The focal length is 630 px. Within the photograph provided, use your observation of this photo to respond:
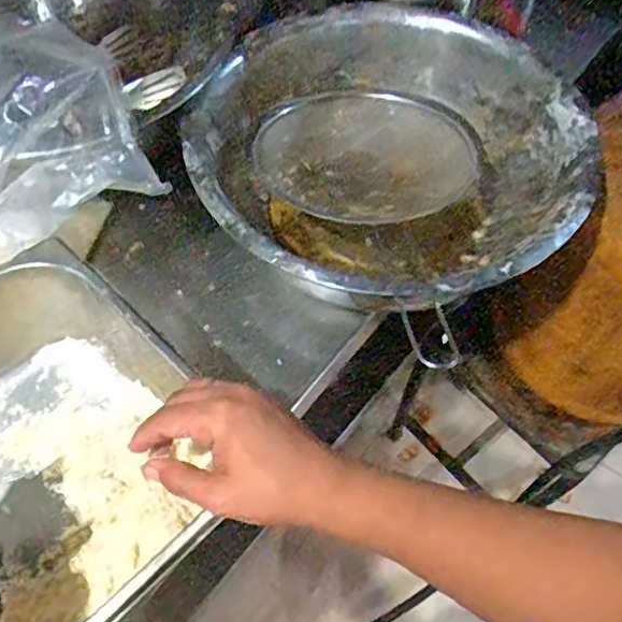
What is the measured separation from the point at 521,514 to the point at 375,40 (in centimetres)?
50.3

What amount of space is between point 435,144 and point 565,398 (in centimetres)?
40.4

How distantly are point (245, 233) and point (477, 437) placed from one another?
892 mm

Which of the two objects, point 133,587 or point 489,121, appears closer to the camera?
point 133,587

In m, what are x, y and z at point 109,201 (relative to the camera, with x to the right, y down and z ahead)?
(-0.192, -0.104, 0.598)

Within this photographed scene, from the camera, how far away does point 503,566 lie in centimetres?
35.7

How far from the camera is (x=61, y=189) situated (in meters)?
0.462

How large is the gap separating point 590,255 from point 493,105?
0.176m

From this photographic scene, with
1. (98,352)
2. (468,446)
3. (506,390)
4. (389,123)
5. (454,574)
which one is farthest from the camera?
(468,446)

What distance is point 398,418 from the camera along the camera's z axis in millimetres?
1279

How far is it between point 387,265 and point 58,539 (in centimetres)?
36.2

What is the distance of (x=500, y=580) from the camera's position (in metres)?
0.356

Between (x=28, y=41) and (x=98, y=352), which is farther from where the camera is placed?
(x=98, y=352)

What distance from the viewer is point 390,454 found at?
4.265 feet

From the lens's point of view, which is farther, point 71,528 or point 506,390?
point 506,390

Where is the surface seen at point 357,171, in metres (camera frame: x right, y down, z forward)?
(0.046, -0.139, 0.632)

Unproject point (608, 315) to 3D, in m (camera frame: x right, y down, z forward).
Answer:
(0.316, 0.005, 0.676)

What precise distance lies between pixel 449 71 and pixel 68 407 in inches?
19.27

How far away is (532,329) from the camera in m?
0.776

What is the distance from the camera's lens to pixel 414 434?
1266 mm

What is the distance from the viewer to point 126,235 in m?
0.595

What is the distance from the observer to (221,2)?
63.8cm

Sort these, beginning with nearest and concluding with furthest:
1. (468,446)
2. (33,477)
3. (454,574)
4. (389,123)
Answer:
(454,574) → (33,477) → (389,123) → (468,446)
